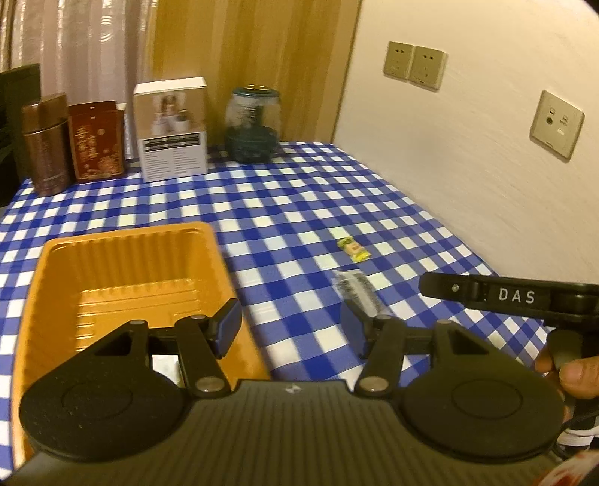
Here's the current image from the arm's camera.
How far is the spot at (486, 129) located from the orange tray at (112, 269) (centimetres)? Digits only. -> 61.7
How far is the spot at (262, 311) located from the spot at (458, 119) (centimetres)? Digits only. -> 48.6
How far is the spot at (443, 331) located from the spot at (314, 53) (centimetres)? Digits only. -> 72.9
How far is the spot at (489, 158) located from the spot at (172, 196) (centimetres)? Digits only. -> 57.9
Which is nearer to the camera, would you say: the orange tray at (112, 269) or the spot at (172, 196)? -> orange tray at (112, 269)
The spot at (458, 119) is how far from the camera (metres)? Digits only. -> 0.432
